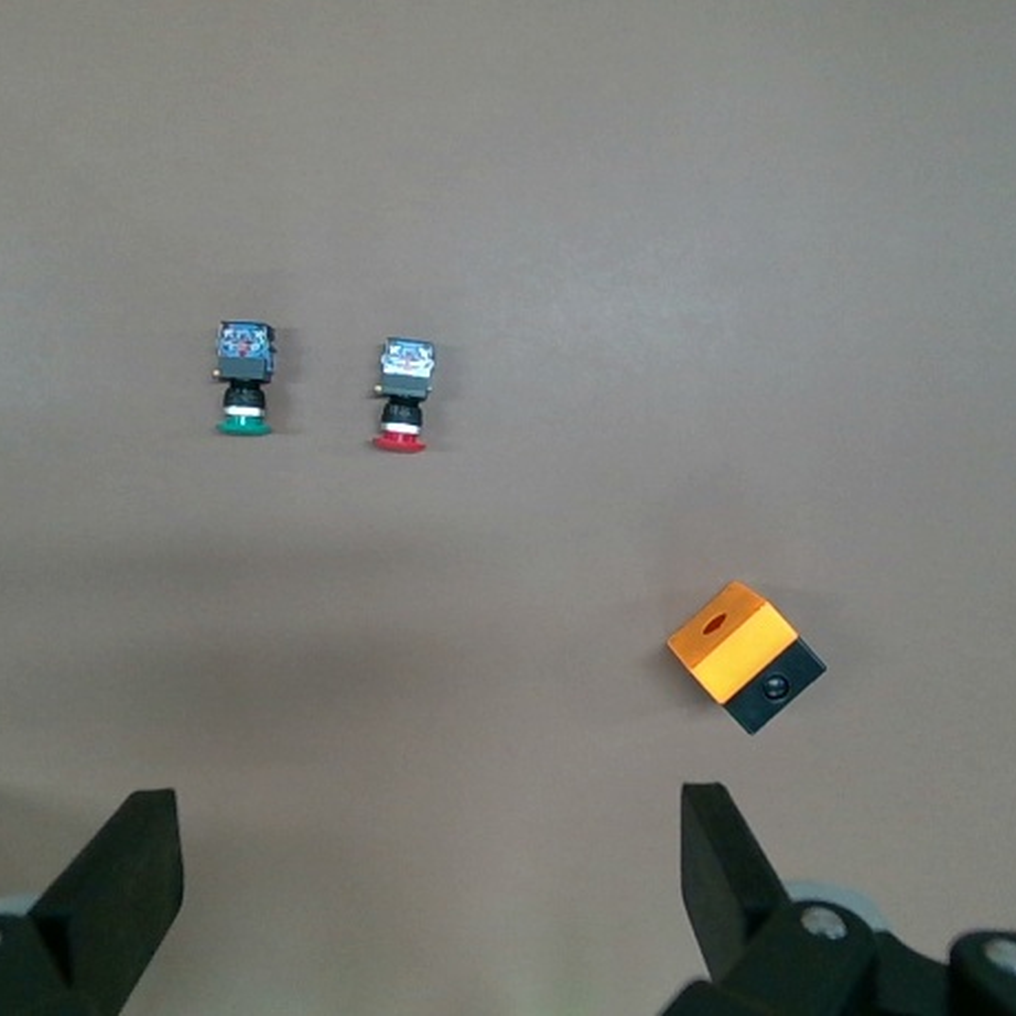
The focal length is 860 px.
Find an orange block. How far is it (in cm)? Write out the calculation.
Position in the image: (739, 631)
Opposite edges: (692, 675), (769, 606)
Size in pixels = sqrt((769 - 692)**2 + (675 - 606)**2) = 103 px
Physical size ~ 7.1 cm
Depth = focal length * physical size / size in pixels = 860 * 7.1 / 103 = 59.3 cm
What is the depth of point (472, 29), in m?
0.61
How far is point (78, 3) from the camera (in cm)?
60.6
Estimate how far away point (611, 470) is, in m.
0.65
